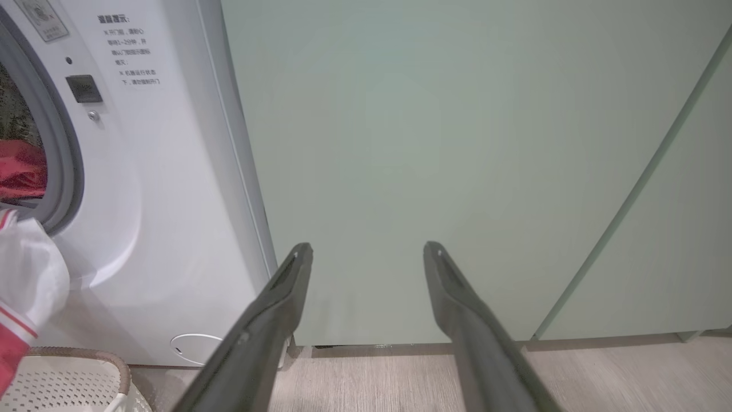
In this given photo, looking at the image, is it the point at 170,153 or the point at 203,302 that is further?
the point at 203,302

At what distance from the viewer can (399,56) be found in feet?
0.741

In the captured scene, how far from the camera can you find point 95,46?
0.198 meters

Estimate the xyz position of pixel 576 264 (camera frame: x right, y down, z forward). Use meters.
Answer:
(0.298, 0.048, 0.391)

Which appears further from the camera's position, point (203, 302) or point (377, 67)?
point (203, 302)

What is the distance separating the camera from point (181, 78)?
21.6 cm

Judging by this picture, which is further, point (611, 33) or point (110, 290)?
point (110, 290)

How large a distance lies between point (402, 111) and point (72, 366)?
598mm

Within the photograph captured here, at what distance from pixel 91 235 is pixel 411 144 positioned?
397mm

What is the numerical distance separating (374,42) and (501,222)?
241mm

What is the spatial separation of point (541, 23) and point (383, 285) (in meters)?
0.325

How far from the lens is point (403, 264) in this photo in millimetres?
373

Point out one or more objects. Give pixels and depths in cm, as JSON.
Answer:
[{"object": "machine", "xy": [172, 201], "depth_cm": 28.3}, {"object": "pale green cabinet", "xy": [457, 143], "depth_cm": 27.4}]

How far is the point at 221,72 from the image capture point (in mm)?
232

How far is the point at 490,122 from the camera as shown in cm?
26.2

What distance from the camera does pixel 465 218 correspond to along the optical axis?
33.1 centimetres

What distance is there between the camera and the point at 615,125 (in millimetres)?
269

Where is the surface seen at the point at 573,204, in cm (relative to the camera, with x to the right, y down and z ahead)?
(24.4, -3.0, 32.6)
